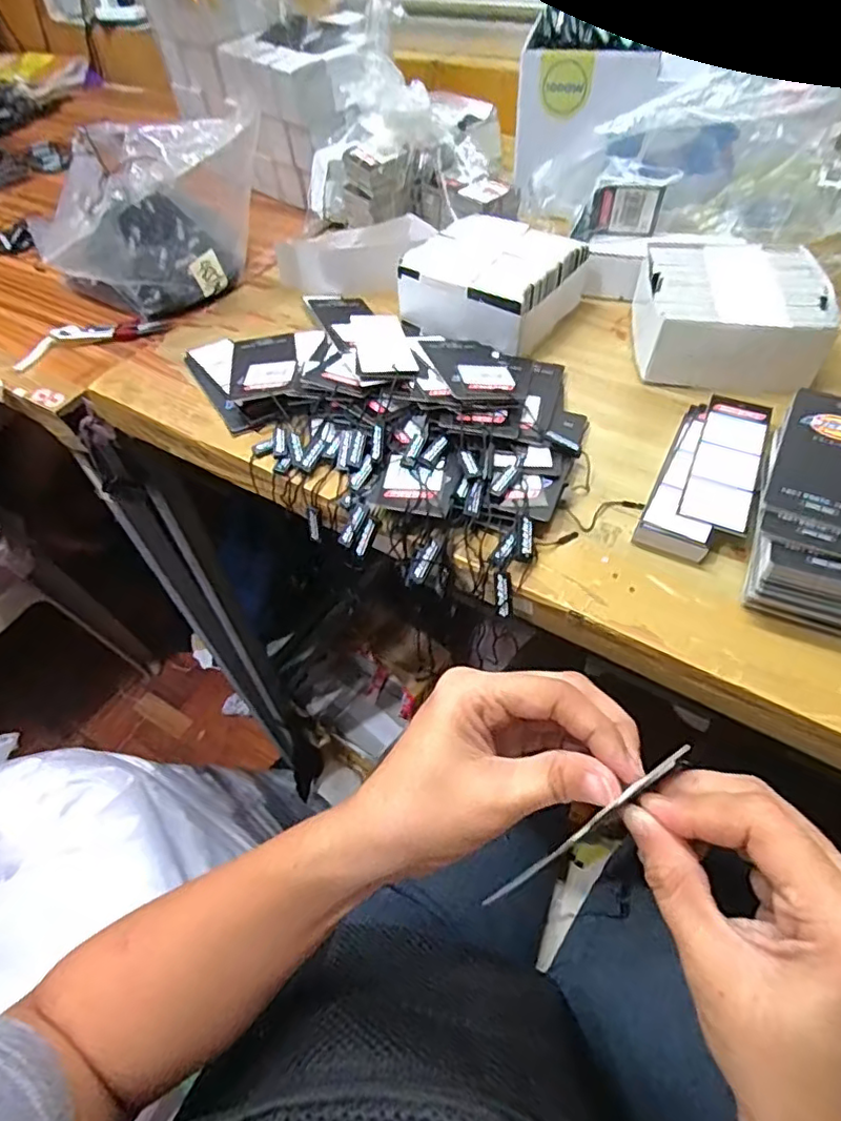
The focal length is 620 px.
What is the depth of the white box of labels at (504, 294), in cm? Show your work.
Endpoints: (400, 259), (578, 304)
Real span ≈ 14.6 cm
Span in the image = √((578 − 400)² + (304 − 259)²) = 184 px
Distance = focal length × real span ÷ span in the image = 620 × 14.6 ÷ 184 = 49.2 cm
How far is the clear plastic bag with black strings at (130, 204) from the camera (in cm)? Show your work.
Endpoints: (30, 223), (249, 221)
Real span ≈ 17.9 cm
Span in the image = √((249 − 30)² + (223 − 221)²) = 219 px
Distance = focal length × real span ÷ span in the image = 620 × 17.9 ÷ 219 = 50.7 cm
